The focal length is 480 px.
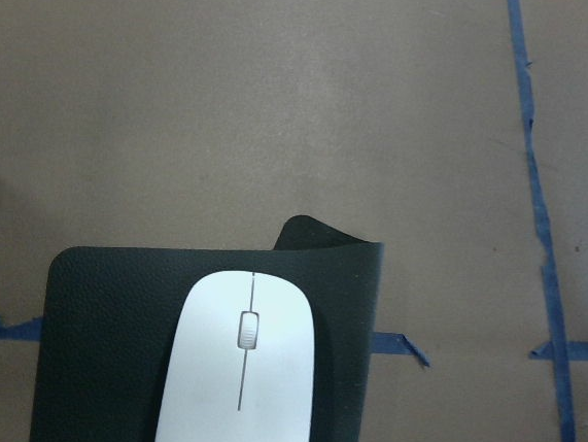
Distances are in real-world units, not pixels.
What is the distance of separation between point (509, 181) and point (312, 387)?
17.2 centimetres

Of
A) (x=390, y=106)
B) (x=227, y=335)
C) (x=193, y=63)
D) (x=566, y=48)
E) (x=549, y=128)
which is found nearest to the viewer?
(x=227, y=335)

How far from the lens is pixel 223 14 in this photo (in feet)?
0.88

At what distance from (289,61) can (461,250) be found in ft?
0.46

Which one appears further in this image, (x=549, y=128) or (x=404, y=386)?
(x=549, y=128)

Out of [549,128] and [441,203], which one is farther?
[549,128]

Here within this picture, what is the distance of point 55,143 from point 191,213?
0.07 metres

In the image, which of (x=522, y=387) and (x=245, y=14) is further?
(x=245, y=14)

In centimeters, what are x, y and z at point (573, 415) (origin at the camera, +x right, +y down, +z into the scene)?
(14.3, 10.0, 24.5)

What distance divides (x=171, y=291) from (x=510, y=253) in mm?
182

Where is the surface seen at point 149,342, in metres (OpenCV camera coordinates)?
(-0.061, 0.052, 0.204)

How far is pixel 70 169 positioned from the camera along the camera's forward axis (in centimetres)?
22.1

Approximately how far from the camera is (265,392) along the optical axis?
0.18 m

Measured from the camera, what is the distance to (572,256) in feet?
0.90

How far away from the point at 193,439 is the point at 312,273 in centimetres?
8.7

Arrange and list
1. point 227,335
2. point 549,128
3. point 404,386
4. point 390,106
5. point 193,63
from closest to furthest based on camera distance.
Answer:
point 227,335
point 404,386
point 193,63
point 390,106
point 549,128

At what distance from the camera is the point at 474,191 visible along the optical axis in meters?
0.27

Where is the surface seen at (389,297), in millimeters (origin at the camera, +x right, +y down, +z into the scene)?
(48, 38, 240)

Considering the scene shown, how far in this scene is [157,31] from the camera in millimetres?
254

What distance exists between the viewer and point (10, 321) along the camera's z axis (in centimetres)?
19.7

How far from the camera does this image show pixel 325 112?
26.4 cm

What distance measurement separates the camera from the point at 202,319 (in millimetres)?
192
